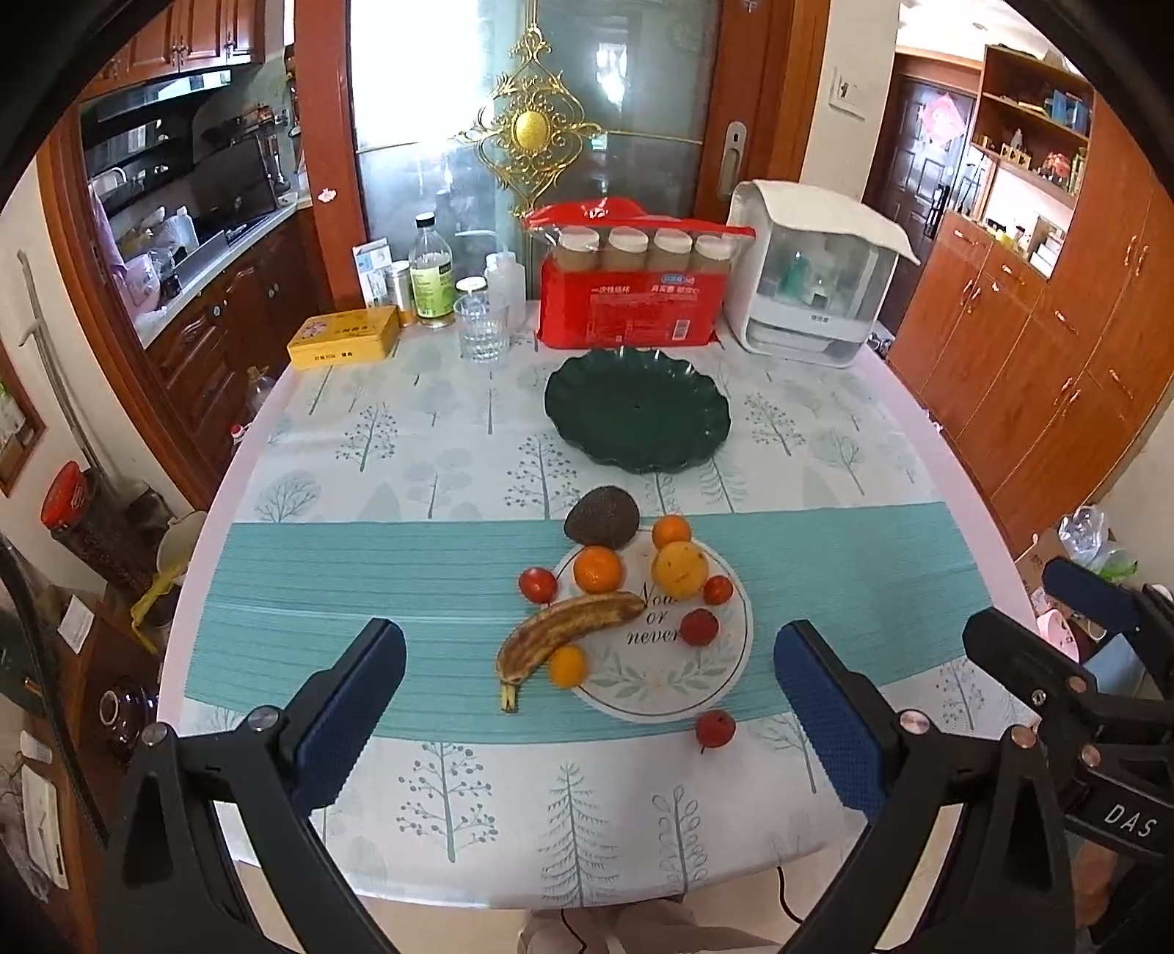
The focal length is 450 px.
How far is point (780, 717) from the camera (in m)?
0.349
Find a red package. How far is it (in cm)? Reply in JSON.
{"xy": [593, 306], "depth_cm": 60.6}
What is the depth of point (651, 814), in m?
0.296
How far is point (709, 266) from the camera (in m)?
0.579
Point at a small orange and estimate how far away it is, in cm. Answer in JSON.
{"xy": [596, 568], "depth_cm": 40.2}
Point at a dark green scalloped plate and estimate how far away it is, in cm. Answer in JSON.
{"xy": [637, 409], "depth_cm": 58.5}
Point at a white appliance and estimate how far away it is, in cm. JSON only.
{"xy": [805, 293], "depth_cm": 61.1}
